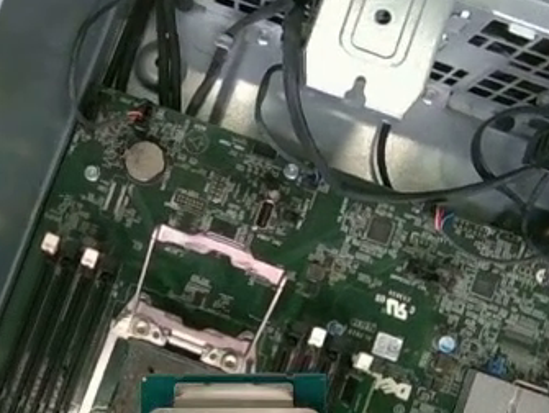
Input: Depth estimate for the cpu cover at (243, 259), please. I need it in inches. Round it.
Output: Estimated at 11 inches.
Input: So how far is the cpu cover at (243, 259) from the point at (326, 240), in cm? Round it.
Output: Around 7 centimetres.
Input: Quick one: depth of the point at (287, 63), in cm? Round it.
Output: Somewhere near 27 centimetres.
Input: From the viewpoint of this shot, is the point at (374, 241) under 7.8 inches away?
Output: no
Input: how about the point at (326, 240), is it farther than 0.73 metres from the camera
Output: no
